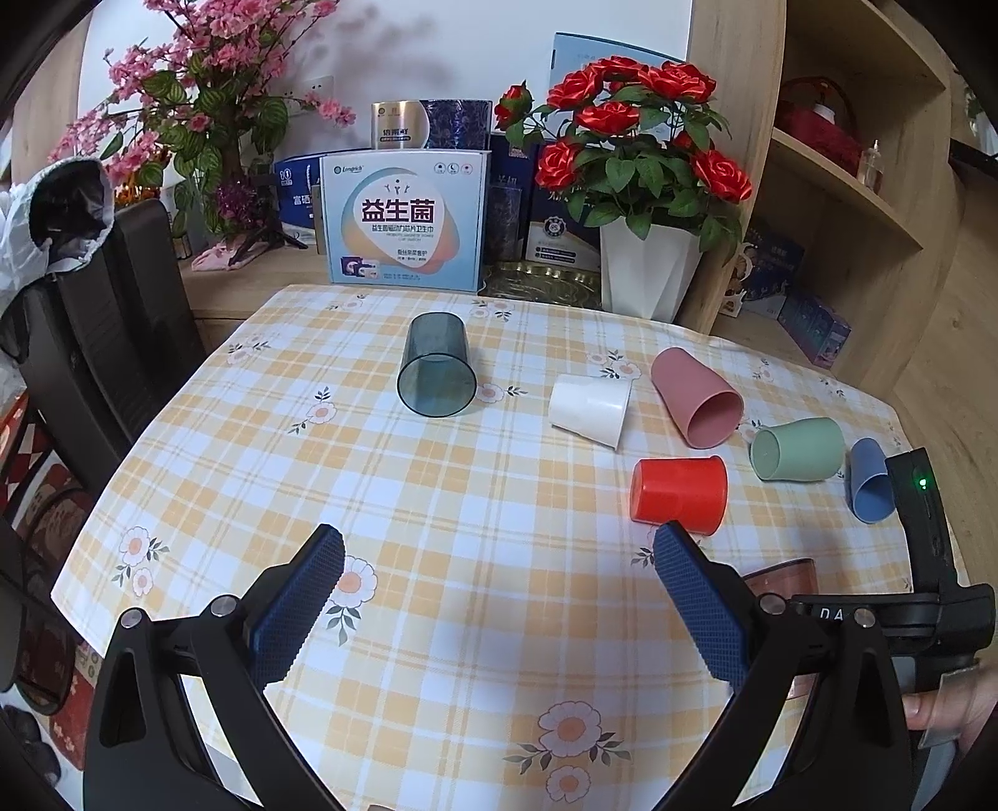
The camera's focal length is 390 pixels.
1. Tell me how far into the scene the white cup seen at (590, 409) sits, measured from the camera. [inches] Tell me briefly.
12.2in.
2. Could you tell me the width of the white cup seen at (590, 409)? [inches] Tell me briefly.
About 2.6in.
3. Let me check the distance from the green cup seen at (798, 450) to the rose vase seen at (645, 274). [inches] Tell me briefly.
About 12.1in.
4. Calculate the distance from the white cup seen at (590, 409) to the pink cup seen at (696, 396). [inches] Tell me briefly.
Somewhere around 4.3in.
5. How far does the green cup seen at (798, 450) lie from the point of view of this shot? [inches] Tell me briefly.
Depth: 11.4in.
